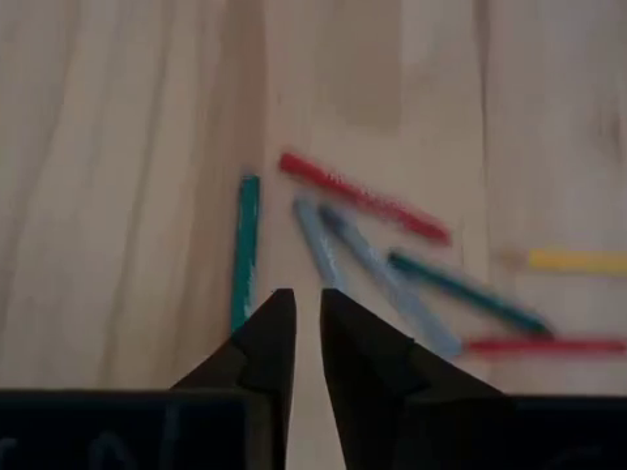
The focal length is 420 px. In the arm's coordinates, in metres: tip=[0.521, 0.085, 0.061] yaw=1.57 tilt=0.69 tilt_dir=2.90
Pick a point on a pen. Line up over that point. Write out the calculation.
Pen: pixel (446, 344)
Spot straight below the gripper: (271, 335)
Gap right in the picture ≈ 0.078 m
Gap up in the picture ≈ -0.002 m
Picture right, in the arm's axes = (cos(yaw), sin(yaw)) = (cos(1.57), sin(1.57)) = (0.001, 1.000)
Picture up, in the arm's axes = (-sin(yaw), cos(yaw)) = (-1.000, 0.001)
Move = gap right * picture right + gap up * picture up = 0.078 * (0.001, 1.000) + (-0.002) * (-1.000, 0.001) = (0.002, 0.078) m
New position = tip + move = (0.521, 0.085) + (0.002, 0.078) = (0.523, 0.163) m
Length of the move = sqrt(0.002^2 + 0.078^2) = 0.078 m
Lined up already (within 0.02 m)? 0.078 >= 0.02, so no
